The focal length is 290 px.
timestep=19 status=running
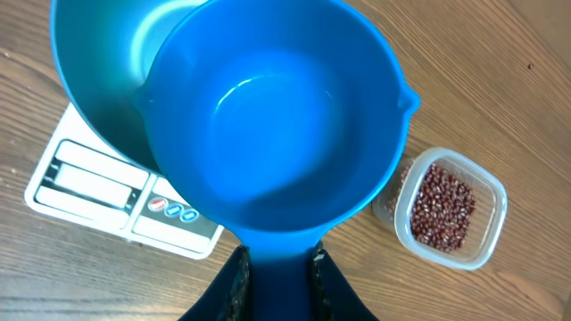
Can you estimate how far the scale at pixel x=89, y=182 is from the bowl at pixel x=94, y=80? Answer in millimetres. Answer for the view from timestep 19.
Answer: About 93 mm
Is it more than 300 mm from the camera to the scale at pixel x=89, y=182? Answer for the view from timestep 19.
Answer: No
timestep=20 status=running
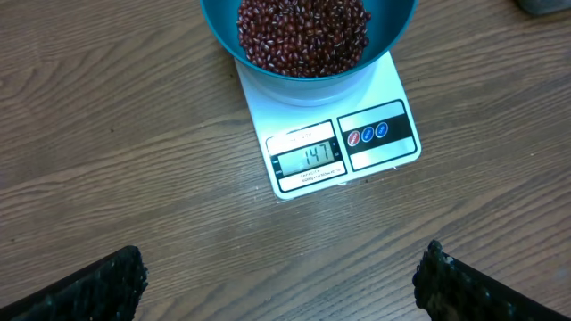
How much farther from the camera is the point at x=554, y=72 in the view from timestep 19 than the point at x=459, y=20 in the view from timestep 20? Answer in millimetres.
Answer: 172 mm
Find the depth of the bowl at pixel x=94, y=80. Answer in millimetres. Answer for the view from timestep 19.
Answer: About 176 mm
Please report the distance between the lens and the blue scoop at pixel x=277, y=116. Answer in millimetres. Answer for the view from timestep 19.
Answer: About 132 mm
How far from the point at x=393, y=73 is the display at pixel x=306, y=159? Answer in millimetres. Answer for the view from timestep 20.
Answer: About 122 mm
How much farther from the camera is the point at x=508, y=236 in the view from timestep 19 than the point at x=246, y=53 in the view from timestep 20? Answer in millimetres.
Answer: 218 mm
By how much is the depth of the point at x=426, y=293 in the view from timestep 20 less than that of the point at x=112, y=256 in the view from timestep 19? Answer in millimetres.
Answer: 161 mm
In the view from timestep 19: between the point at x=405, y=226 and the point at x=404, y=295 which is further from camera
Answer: The point at x=404, y=295
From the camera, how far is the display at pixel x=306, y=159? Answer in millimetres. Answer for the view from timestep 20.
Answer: About 283 mm
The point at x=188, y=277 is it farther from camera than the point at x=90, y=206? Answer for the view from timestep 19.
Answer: Yes
